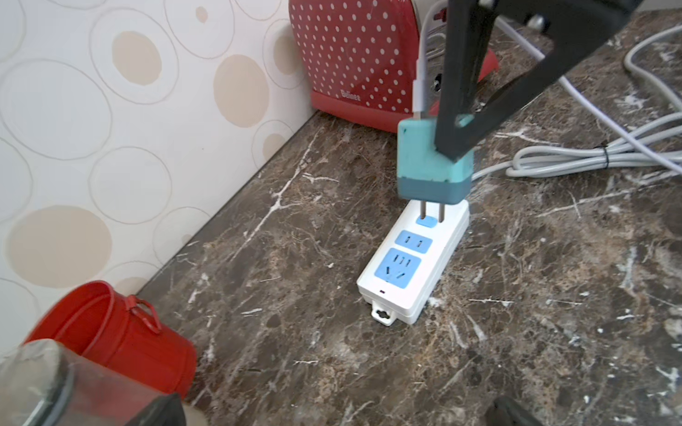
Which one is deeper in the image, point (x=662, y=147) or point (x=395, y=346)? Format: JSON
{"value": "point (x=662, y=147)"}
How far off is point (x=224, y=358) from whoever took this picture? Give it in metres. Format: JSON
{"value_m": 0.32}
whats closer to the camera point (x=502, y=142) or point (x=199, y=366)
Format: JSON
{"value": "point (x=199, y=366)"}
